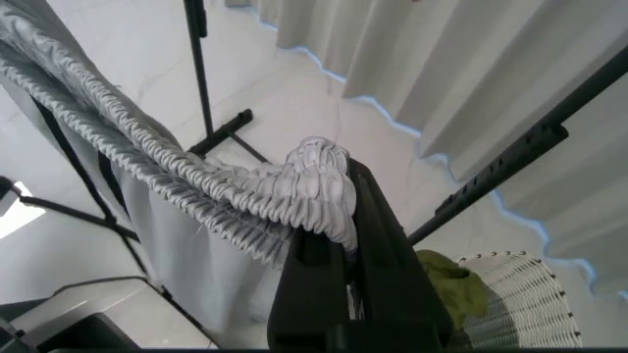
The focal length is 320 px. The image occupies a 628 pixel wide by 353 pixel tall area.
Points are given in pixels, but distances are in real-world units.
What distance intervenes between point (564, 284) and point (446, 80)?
84.6 centimetres

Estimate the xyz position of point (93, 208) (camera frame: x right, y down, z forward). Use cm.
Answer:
(-68.1, 10.0, 98.2)

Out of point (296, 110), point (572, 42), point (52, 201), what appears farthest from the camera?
point (296, 110)

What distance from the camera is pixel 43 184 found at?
3.254 feet

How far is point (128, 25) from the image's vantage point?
1.406 metres

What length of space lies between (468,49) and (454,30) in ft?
0.246

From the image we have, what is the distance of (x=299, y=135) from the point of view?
4.121 feet

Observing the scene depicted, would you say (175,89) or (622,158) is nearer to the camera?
(622,158)

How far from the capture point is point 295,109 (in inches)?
52.18

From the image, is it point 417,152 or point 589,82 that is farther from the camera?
point 417,152

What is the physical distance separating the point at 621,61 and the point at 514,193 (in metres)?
0.942

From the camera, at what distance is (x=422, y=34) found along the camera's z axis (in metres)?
1.088

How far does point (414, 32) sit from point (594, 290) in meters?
1.124

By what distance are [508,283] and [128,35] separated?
165.5 centimetres

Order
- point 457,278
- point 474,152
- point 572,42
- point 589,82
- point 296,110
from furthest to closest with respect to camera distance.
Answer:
point 296,110, point 474,152, point 572,42, point 457,278, point 589,82

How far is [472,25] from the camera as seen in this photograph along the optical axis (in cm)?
96.1

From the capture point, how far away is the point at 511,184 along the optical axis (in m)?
1.163

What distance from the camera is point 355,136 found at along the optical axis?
130.3 centimetres

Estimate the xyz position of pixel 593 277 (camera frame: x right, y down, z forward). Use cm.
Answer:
(101.8, 36.7, 112.8)

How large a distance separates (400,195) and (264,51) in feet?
2.958

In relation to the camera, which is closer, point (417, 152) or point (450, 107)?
point (450, 107)

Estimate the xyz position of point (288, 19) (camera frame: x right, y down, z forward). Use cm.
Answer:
(-9.9, -69.5, 139.2)

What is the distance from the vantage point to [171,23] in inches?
57.41
